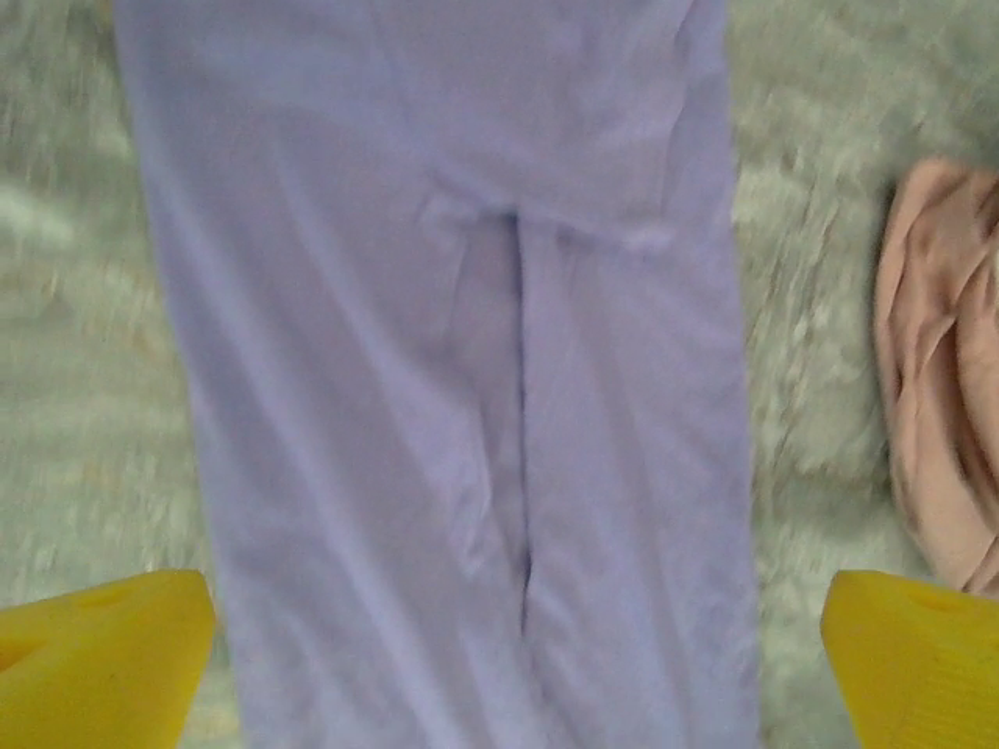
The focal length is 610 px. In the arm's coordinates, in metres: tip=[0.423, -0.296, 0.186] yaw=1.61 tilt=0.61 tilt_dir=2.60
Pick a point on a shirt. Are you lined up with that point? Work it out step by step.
Shirt: at (453, 359)
Spot straight below the gripper: (370, 482)
Error right in the image ≈ 0.033 m
Error up in the image ≈ 0.051 m
Image right, in the arm's axes = (cos(yaw), sin(yaw)) = (cos(1.61), sin(1.61)) = (-0.039, 0.999)
Image up, in the arm's axes = (-sin(yaw), cos(yaw)) = (-0.999, -0.039)
Move = error right × image right + error up × image up = 0.033 × (-0.039, 0.999) + 0.051 × (-0.999, -0.039) = (-0.052, 0.031) m
New position = tip + move = (0.423, -0.296) + (-0.052, 0.031) = (0.371, -0.265) m
Length of the move = √((-0.052)² + 0.031²) = 0.061 m
Lined up (within 0.02 m)? 0.061 ≥ 0.02, so no
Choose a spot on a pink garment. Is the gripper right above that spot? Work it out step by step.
Pink garment: at (945, 359)
Spot straight below the gripper: (370, 482)
Error right in the image ≈ 0.306 m
Error up in the image ≈ 0.057 m
Image right, in the arm's axes = (cos(yaw), sin(yaw)) = (cos(1.61), sin(1.61)) = (-0.039, 0.999)
Image up, in the arm's axes = (-sin(yaw), cos(yaw)) = (-0.999, -0.039)
Move = error right × image right + error up × image up = 0.306 × (-0.039, 0.999) + 0.057 × (-0.999, -0.039) = (-0.069, 0.303) m
New position = tip + move = (0.423, -0.296) + (-0.069, 0.303) = (0.354, 0.007) m
Length of the move = √((-0.069)² + 0.303²) = 0.311 m
Lined up (within 0.02 m)? 0.311 ≥ 0.02, so no
